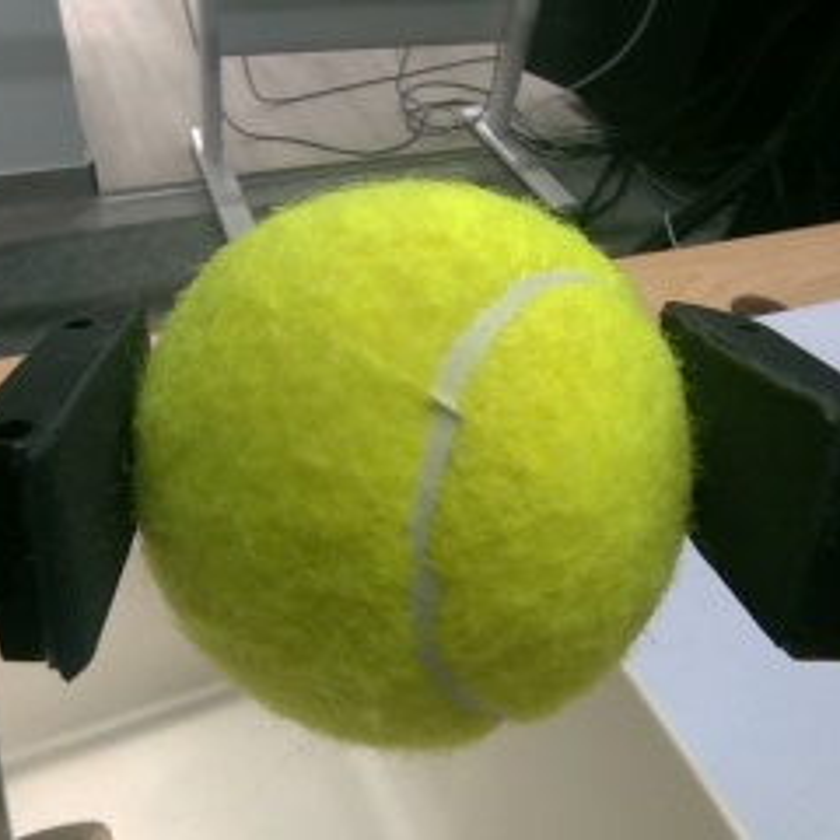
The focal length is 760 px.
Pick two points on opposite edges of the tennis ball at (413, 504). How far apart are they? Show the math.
True size ≈ 6.6 cm
Opposite edges: (413, 183), (413, 747)
Size in the image = 747 − 183 = 564 px
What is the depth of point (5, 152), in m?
1.61
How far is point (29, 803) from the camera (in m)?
0.25
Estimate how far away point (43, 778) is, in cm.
26.0
